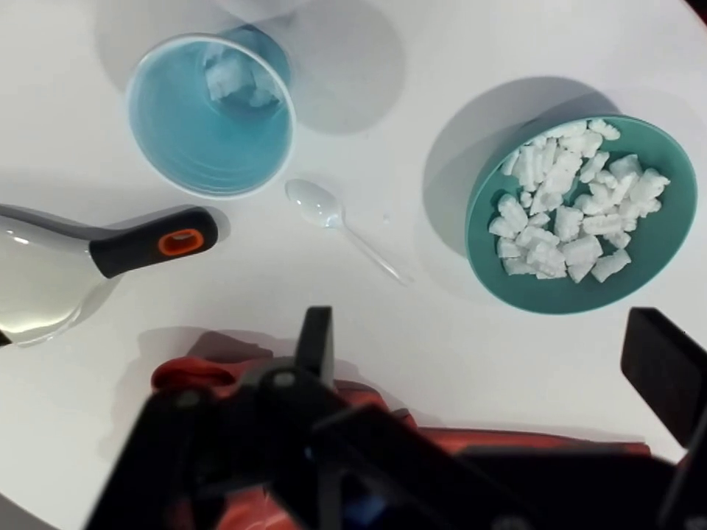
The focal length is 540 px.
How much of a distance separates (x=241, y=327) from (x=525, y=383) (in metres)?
0.31

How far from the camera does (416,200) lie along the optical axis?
1.511 feet

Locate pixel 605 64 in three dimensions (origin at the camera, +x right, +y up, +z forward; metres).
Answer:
(0.187, 0.149, 0.395)

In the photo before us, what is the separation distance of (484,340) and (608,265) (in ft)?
0.48

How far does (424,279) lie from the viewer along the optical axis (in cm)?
50.5

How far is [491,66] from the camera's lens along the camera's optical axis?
397 mm

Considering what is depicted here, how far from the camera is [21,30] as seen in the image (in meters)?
0.39

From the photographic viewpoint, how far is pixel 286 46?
39.2 cm

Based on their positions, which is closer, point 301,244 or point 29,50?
point 29,50

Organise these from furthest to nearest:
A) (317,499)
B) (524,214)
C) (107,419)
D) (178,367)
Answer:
(107,419) > (178,367) > (524,214) > (317,499)

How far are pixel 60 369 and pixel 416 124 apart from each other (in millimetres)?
435

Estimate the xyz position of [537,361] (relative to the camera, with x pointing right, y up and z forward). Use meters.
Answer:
(0.194, -0.101, 0.559)

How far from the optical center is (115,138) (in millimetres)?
431

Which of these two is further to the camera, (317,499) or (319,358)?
(319,358)

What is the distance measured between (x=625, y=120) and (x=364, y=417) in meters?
0.36

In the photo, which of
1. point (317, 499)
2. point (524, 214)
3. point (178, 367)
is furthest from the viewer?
point (178, 367)

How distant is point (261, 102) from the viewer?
403 millimetres

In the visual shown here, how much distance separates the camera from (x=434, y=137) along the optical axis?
42.9 cm

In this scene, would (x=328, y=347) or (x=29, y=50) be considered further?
(x=29, y=50)

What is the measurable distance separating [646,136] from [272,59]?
0.27 metres

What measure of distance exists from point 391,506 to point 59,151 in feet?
1.46

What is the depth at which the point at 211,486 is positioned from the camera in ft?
0.36

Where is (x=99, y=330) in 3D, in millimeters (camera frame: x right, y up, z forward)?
(-248, -64, 539)
